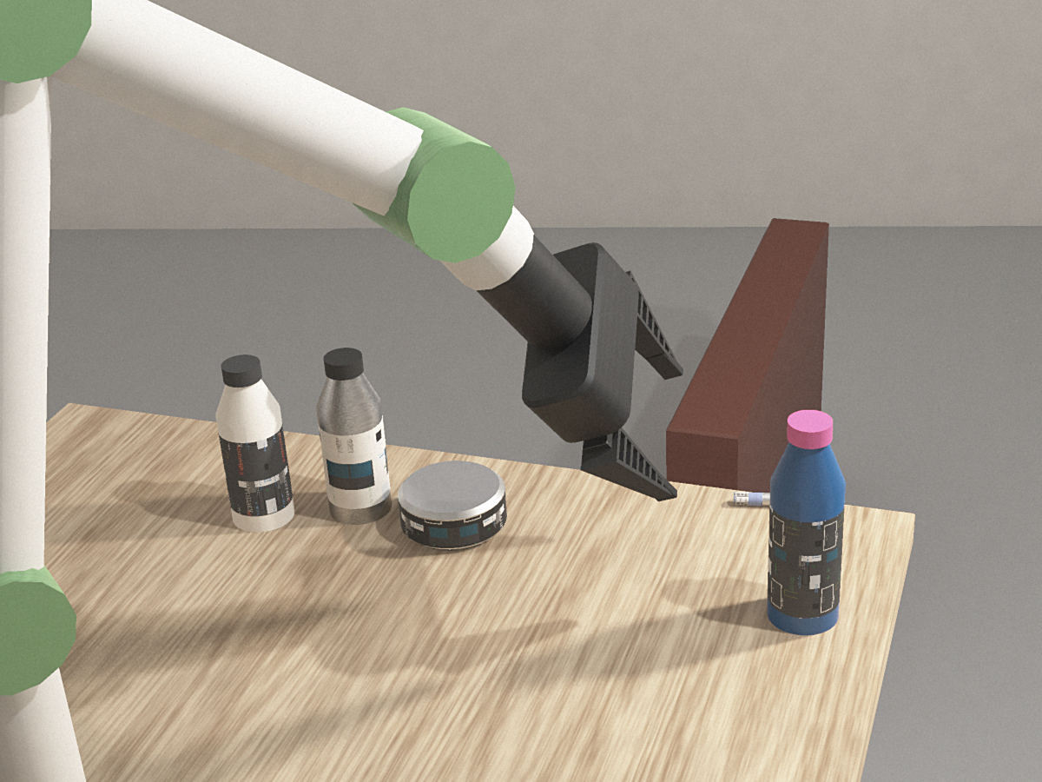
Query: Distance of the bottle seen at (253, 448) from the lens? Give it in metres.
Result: 1.25 m
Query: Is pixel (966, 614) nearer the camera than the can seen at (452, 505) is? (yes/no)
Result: No
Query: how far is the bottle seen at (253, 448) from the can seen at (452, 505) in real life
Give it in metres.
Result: 0.16 m
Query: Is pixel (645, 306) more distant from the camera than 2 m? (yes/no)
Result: No
